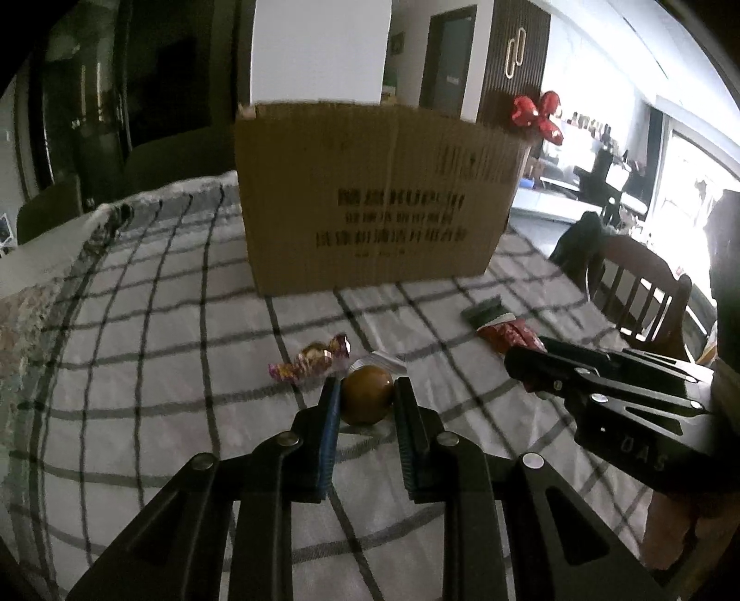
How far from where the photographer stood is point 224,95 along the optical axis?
0.91 metres

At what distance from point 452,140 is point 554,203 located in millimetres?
2791

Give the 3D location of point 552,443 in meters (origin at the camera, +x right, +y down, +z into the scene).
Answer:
(0.130, 0.090, 0.153)

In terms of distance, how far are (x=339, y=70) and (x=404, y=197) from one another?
3.975 ft

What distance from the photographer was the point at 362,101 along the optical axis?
103.3 cm

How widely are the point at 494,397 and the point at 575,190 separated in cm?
351.9

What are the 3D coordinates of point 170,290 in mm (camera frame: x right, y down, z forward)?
(-190, -23, 228)

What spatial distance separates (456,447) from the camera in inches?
2.88

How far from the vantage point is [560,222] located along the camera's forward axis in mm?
2475

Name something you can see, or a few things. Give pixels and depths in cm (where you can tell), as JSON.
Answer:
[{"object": "cardboard box", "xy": [370, 199], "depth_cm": 18.8}, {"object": "window", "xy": [684, 186]}]

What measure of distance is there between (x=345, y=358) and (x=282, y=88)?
126.3 cm

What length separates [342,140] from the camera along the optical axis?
0.497 feet

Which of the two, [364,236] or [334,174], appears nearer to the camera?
[334,174]

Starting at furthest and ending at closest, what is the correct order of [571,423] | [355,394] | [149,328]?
1. [149,328]
2. [571,423]
3. [355,394]

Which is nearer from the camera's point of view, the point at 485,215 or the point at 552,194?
the point at 485,215

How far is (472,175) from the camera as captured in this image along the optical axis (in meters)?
0.19

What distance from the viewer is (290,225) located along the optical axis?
0.19 m

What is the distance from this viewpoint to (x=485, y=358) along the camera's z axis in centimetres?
20.5
